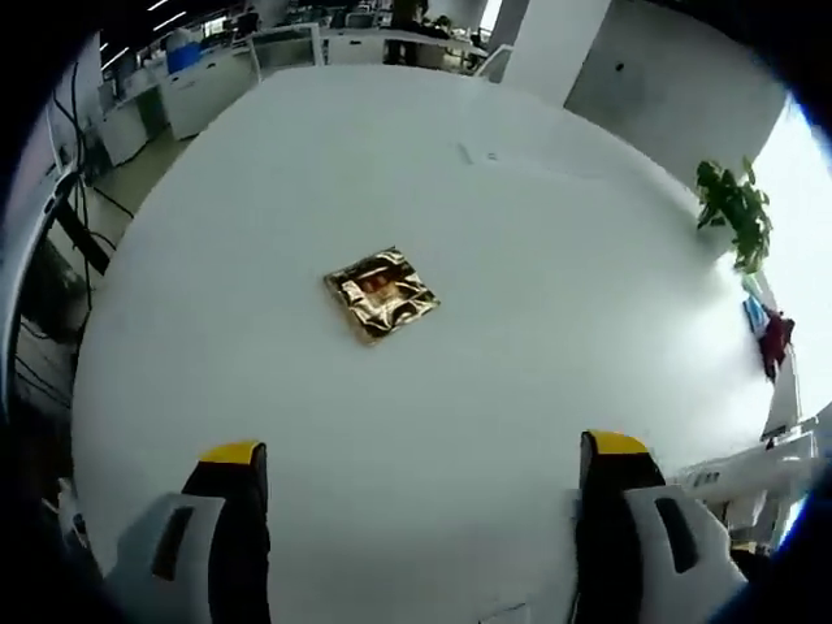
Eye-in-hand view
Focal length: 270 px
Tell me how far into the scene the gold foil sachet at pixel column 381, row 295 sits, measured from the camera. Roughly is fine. 20 centimeters.
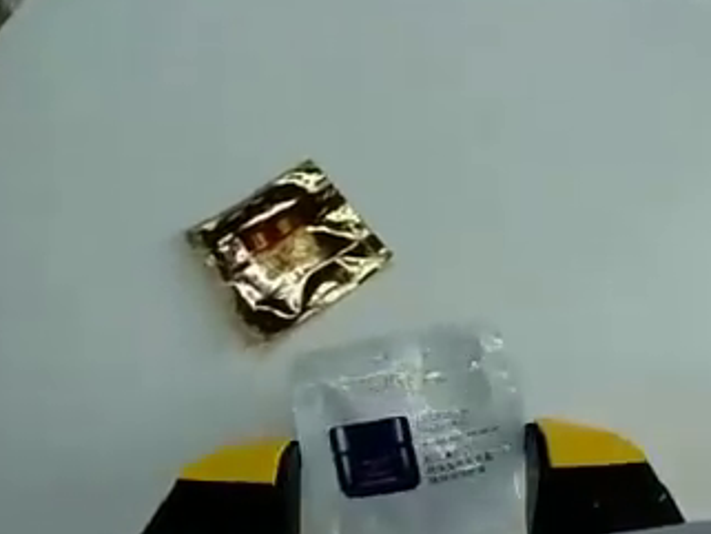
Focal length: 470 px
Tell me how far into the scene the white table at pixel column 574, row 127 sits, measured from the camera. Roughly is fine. 22 centimeters.
